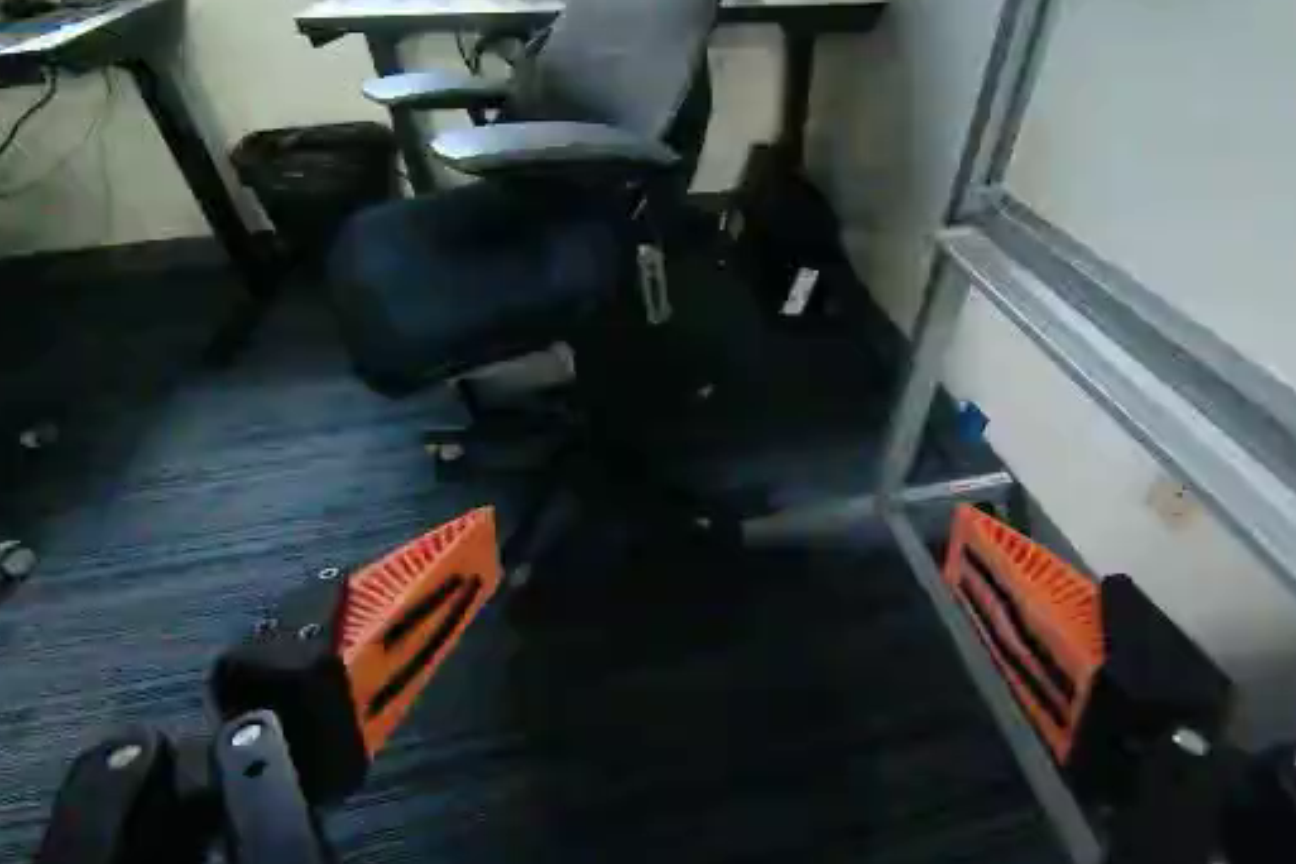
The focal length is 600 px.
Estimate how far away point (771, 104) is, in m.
1.948
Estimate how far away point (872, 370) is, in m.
1.547
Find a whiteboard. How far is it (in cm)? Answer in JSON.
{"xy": [1261, 109], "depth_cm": 40.8}
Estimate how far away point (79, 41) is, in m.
1.104
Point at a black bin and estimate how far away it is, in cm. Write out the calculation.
Position in the image: (314, 173)
Edge pixels: (268, 212), (363, 124)
Size in the image = sqrt((363 - 268)**2 + (212 - 124)**2) = 129 px
True size ~ 34.5 cm
Depth = focal length * true size / size in the image = 600 * 34.5 / 129 = 160.5 cm
